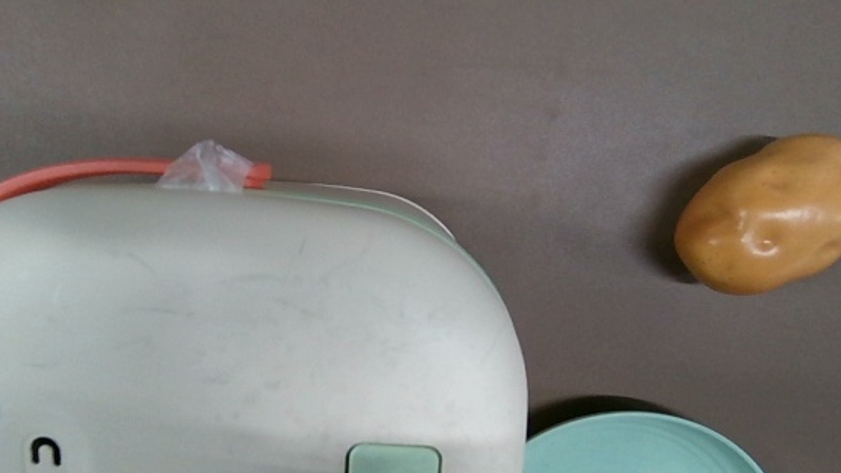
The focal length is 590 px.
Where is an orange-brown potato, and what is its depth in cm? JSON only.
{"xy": [771, 214], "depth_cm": 26.7}
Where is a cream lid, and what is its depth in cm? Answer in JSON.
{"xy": [216, 375], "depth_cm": 14.9}
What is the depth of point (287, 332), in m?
0.148
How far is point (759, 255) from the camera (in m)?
0.272
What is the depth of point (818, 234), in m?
0.267
